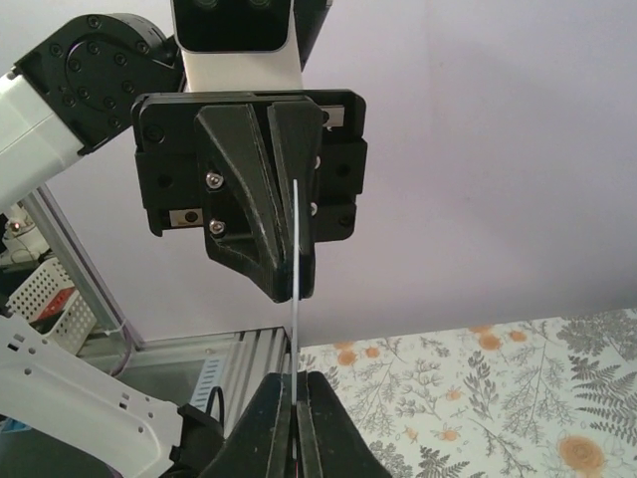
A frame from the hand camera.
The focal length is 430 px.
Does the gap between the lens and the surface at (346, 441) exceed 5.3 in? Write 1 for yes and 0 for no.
0
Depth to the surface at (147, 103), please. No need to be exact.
Approximately 16 cm
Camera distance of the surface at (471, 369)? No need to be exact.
Approximately 58 cm
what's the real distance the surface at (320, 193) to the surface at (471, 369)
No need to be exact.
Approximately 47 cm
